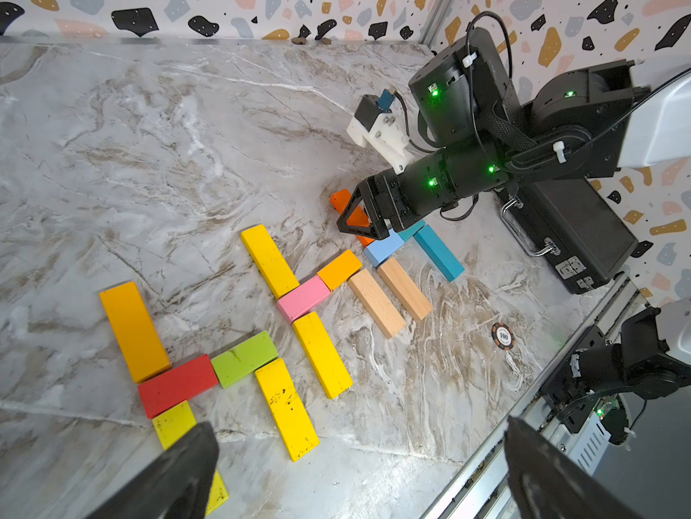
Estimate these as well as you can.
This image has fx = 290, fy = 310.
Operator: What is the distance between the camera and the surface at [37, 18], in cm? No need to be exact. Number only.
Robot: 41
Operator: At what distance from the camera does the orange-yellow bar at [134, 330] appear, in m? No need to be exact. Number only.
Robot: 0.29
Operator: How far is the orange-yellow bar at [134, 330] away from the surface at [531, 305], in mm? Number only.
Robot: 556
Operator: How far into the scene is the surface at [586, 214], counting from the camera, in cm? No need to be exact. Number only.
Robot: 53
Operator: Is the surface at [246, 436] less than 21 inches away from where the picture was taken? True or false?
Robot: True
